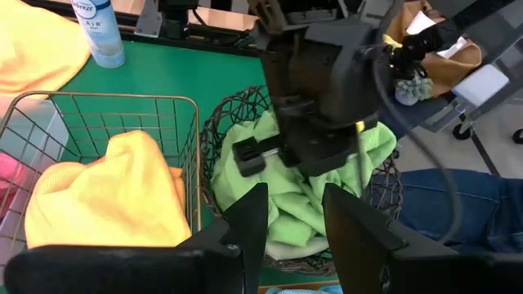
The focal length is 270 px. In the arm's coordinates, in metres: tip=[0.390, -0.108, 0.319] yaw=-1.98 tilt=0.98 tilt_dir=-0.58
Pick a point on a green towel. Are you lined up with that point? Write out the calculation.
Green towel: pixel (297, 224)
Spot straight below the gripper: below the picture
Gap right in the picture ~ 0.079 m
Gap up in the picture ~ 0.062 m
Picture right, in the arm's axes = (cos(yaw), sin(yaw)) = (cos(-1.98), sin(-1.98)) = (-0.398, -0.917)
Picture up, in the arm's axes = (-sin(yaw), cos(yaw)) = (0.917, -0.398)
Move = gap right * picture right + gap up * picture up = 0.079 * (-0.398, -0.917) + 0.062 * (0.917, -0.398) = (0.025, -0.097) m
Target = tip + move = (0.390, -0.108) + (0.025, -0.097) = (0.415, -0.205) m
Distance to move = sqrt(0.025**2 + (-0.097)**2) = 0.100 m
Lined up (within 0.02 m)? 0.100 >= 0.02, so no
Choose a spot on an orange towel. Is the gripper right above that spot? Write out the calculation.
Orange towel: pixel (108, 202)
Spot straight below the gripper: below the picture
Gap right in the picture ~ -0.143 m
Gap up in the picture ~ 0.078 m
Picture right, in the arm's axes = (cos(yaw), sin(yaw)) = (cos(-1.98), sin(-1.98)) = (-0.398, -0.917)
Picture up, in the arm's axes = (-sin(yaw), cos(yaw)) = (0.917, -0.398)
Move = gap right * picture right + gap up * picture up = -0.143 * (-0.398, -0.917) + 0.078 * (0.917, -0.398) = (0.128, 0.100) m
Target = tip + move = (0.390, -0.108) + (0.128, 0.100) = (0.518, -0.008) m
Distance to move = sqrt(0.128**2 + 0.100**2) = 0.162 m
Lined up (within 0.02 m)? 0.162 >= 0.02, so no
